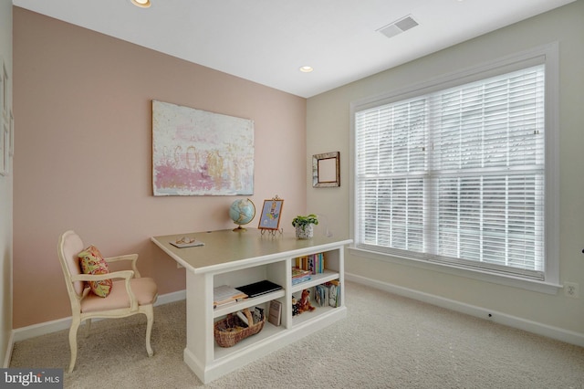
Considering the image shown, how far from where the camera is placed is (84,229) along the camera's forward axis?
2.55 meters

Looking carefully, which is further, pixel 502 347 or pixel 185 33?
pixel 185 33

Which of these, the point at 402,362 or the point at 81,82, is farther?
the point at 81,82

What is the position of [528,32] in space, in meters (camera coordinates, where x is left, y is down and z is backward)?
(-1.97, -1.35, -2.40)

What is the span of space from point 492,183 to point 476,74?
1.02 meters

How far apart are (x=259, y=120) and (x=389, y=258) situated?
2.38m

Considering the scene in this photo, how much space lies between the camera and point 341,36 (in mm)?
2662

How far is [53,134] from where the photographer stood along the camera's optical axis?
2.41 metres

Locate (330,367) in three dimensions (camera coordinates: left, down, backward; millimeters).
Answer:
(-259, 1153, -1927)

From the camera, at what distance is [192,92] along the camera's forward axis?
3.21 metres

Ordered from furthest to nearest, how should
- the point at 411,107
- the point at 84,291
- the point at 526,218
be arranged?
the point at 411,107
the point at 526,218
the point at 84,291

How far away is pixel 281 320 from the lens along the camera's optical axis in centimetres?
229

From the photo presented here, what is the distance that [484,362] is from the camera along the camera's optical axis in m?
1.98

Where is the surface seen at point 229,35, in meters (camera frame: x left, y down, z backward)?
(0.57, -1.46, -2.65)

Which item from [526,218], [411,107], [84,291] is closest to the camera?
[84,291]

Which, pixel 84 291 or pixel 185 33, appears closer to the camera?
pixel 84 291

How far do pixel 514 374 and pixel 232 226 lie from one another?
283cm

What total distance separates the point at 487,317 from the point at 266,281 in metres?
2.03

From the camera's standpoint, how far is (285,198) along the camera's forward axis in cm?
414

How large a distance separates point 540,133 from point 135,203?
3626mm

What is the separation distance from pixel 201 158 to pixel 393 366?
2.64 m

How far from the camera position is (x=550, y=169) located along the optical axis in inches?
90.0

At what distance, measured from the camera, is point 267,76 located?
11.7 feet
